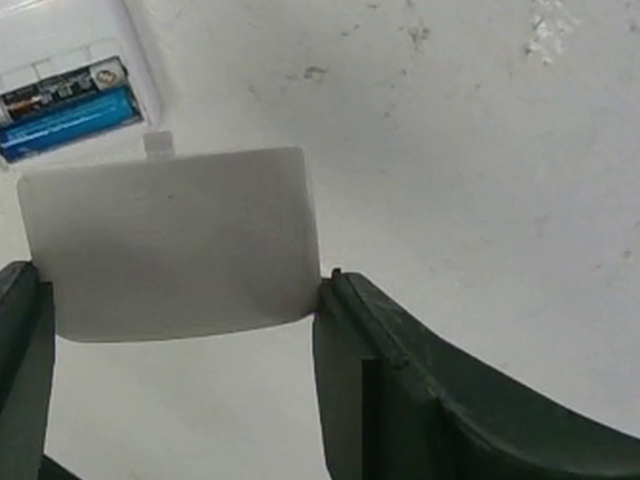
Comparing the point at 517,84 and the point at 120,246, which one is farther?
the point at 517,84

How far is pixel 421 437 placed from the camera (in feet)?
0.294

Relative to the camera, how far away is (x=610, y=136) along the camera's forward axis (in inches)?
11.18

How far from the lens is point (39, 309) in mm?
133

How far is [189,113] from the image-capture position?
0.259 m

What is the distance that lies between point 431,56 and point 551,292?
0.102m

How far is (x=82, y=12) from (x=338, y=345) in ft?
0.450

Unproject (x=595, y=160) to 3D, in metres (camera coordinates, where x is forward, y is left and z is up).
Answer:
(0.288, -0.090, 0.027)

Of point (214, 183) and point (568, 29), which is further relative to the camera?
point (568, 29)

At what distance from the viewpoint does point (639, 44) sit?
0.270 metres

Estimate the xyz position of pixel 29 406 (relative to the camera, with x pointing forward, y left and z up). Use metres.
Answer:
(0.130, 0.047, -0.027)

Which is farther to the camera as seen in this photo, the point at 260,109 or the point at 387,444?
the point at 260,109

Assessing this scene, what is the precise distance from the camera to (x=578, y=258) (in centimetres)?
30.6

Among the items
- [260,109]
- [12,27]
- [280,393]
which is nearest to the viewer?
[12,27]

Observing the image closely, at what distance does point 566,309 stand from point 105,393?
17.1 cm

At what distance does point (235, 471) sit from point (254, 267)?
21.2cm

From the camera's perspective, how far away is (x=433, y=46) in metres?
0.260

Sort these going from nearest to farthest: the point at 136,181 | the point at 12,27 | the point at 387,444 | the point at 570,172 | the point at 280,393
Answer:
the point at 387,444 < the point at 136,181 < the point at 12,27 < the point at 570,172 < the point at 280,393

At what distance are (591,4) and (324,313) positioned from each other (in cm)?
16.6

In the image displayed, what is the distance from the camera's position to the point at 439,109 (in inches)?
10.65

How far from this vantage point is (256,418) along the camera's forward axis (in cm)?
32.1

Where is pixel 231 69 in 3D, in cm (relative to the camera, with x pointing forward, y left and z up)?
(25.4, 2.8, 5.3)

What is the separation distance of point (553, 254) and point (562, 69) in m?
0.067
